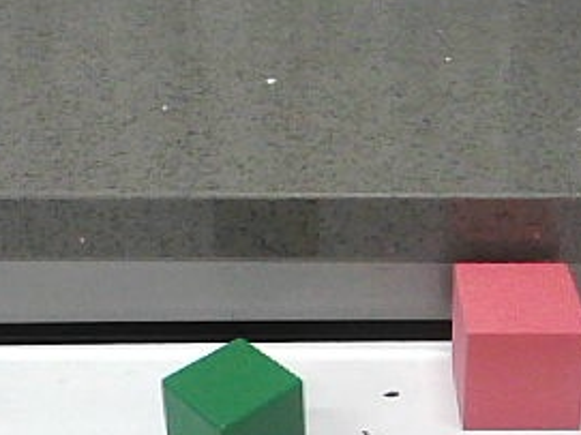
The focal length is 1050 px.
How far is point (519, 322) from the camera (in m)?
0.505
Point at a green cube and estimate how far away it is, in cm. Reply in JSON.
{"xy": [234, 403], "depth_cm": 47.3}
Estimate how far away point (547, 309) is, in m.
0.513
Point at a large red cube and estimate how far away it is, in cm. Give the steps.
Position in the image: (519, 324)
Endpoints: (522, 264), (522, 427)
Span in the image = 427 - 264 = 163 px
Physical span: about 8.1 cm
Distance from the camera = focal length * physical span / span in the image = 1050 * 8.1 / 163 = 52.2 cm
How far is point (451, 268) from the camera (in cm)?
57.0
